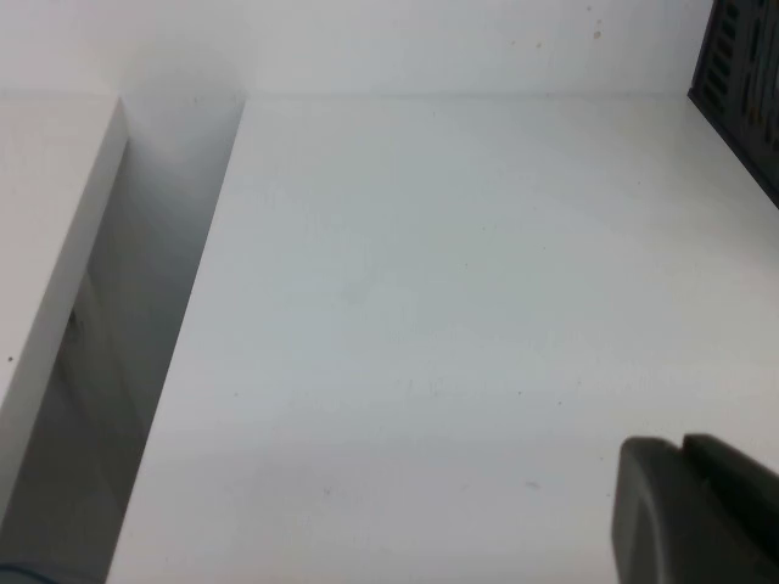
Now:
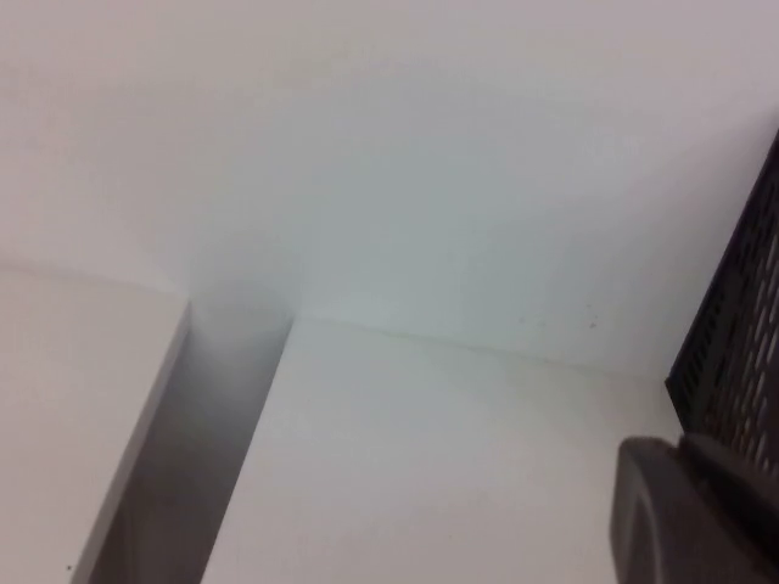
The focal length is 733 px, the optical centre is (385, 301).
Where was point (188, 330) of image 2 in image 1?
[126, 139]
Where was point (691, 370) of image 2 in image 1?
[719, 63]
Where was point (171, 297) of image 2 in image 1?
[97, 99]
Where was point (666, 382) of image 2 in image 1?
[690, 94]
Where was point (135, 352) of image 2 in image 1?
[64, 154]
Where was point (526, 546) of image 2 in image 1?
[560, 265]
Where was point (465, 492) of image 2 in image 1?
[479, 226]
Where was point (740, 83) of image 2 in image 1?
out of view
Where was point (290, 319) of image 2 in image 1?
[242, 101]
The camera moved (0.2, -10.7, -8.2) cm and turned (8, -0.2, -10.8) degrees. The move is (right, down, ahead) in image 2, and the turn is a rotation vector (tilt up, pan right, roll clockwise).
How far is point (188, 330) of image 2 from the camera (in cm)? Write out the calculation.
Same point in image 1: (126, 139)
Lens distortion: small
Corrected for the turn = (126, 139) rotated by (-8, 0.2, 10.8) degrees = (160, 199)
Parallax in y = 199 - 330 = -131 px
Pixels from centre = 199 - 301 = -102 px
Depth = (focal length * move down - pixels from centre * move ahead) / parallax = (733 * (-10.7) - (-102) * (-8.2)) / (-131) = (-7843.1 - 836.4) / (-131) = -8679.5 / (-131) = 66.3 cm
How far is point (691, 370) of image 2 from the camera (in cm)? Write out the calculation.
Same point in image 1: (719, 63)
Lens distortion: small
Corrected for the turn = (719, 63) rotated by (-8, 0.2, 10.8) degrees = (741, 235)
Parallax in y = 235 - 370 = -135 px
Pixels from centre = 235 - 301 = -66 px
Depth = (focal length * move down - pixels from centre * move ahead) / parallax = (733 * (-10.7) - (-66) * (-8.2)) / (-135) = (-7843.1 - 541.2) / (-135) = -8384.3 / (-135) = 62.1 cm
